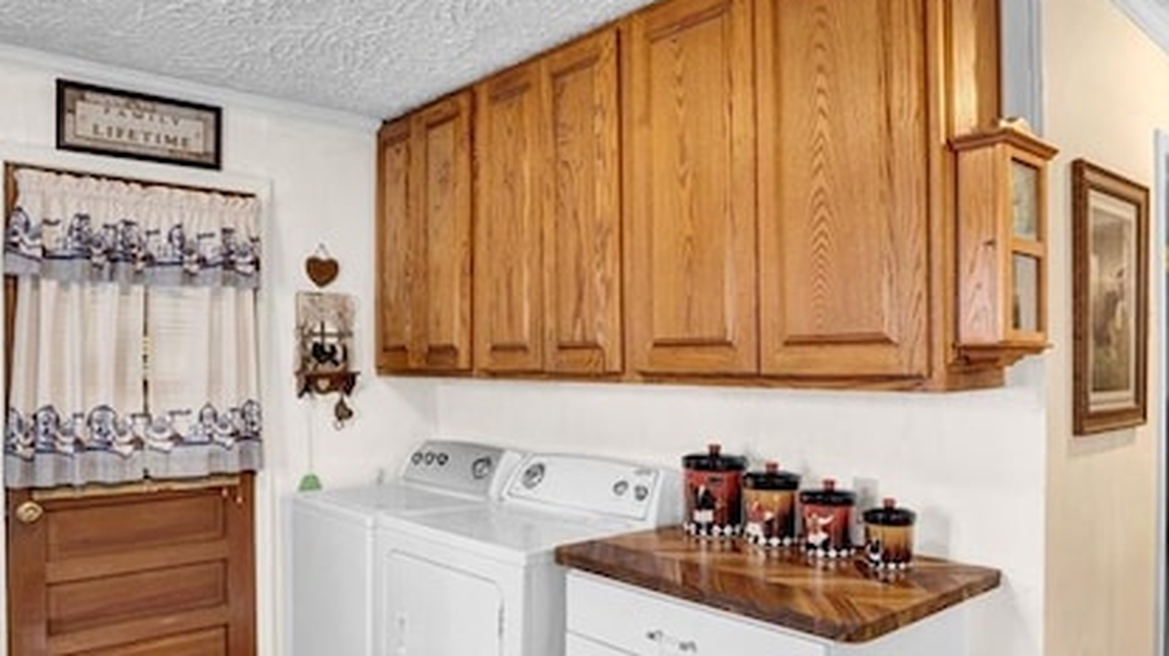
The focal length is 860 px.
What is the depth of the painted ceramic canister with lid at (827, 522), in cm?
213.5
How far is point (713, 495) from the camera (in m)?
2.387
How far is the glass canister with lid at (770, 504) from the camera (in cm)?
227.1
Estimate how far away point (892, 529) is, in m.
1.984
